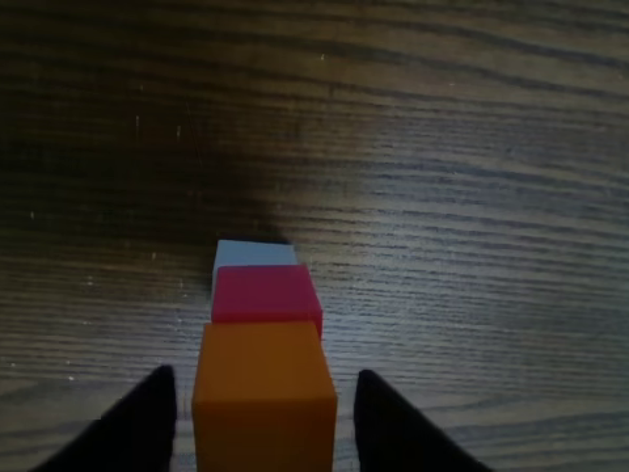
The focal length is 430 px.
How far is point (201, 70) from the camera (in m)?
0.129
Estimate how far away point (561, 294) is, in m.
0.157
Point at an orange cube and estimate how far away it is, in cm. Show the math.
Position in the image: (264, 392)
Edges: (193, 396), (336, 396)
Size in pixels = 336 - 193 = 143 px
Real size: about 2.6 cm
Distance from the camera = focal length * real size / size in pixels = 430 * 2.6 / 143 = 7.8 cm
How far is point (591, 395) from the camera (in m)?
0.173
